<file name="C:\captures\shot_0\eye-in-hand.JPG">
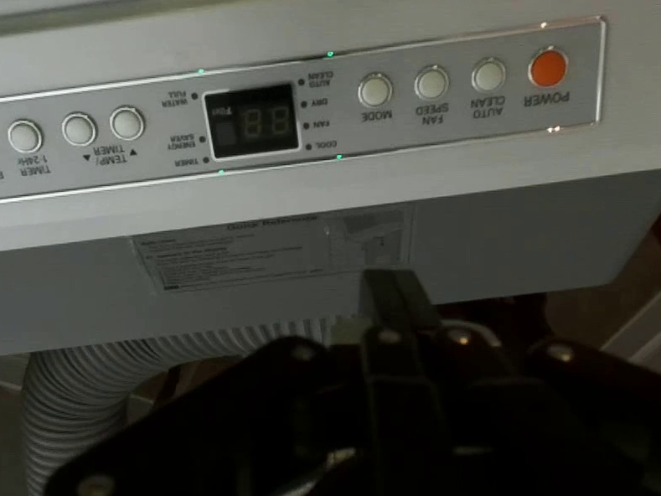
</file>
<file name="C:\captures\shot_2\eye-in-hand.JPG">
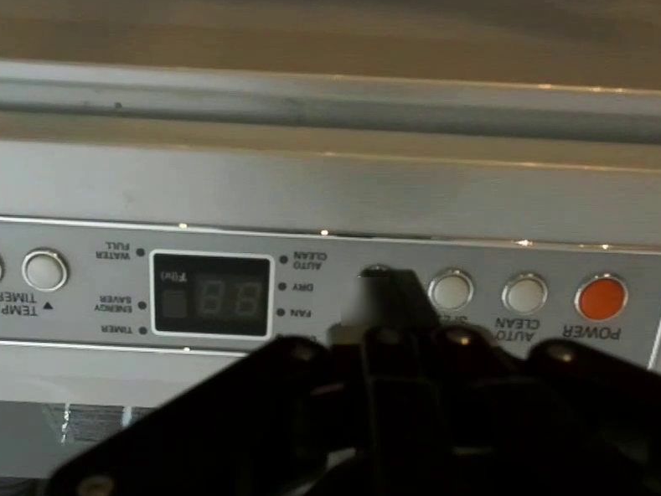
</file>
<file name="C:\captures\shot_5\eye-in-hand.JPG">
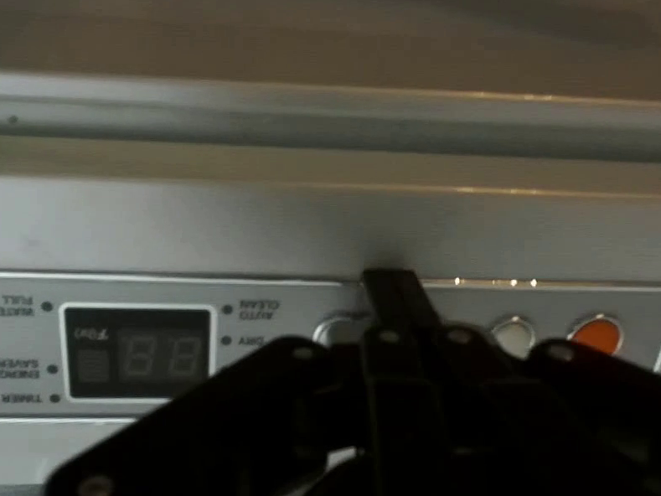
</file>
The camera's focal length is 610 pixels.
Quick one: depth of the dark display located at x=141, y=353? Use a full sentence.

The estimated depth of the dark display located at x=141, y=353 from the camera is 17.1 cm.

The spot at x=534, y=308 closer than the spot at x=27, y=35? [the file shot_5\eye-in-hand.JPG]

No.

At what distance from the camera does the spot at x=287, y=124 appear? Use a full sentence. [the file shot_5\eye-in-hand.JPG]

The distance from the camera to the spot at x=287, y=124 is 16.5 cm.

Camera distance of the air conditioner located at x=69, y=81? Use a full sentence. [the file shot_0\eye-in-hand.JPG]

The air conditioner located at x=69, y=81 is at a depth of 26.6 cm.

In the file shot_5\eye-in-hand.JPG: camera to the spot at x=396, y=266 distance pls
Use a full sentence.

The camera is separated from the spot at x=396, y=266 by 17.3 cm.

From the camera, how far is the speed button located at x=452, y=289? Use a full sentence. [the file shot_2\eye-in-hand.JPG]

The speed button located at x=452, y=289 sits 21.8 cm from the camera.

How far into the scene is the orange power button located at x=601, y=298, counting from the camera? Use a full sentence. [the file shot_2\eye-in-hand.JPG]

The z-distance from the camera to the orange power button located at x=601, y=298 is 22.2 cm.

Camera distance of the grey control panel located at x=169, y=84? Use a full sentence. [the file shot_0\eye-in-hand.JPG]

The grey control panel located at x=169, y=84 sits 27.1 cm from the camera.

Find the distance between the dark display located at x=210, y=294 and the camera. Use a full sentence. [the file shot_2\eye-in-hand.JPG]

The estimated depth of the dark display located at x=210, y=294 from the camera is 21.1 cm.

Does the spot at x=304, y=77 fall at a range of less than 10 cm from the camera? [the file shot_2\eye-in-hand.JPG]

No.

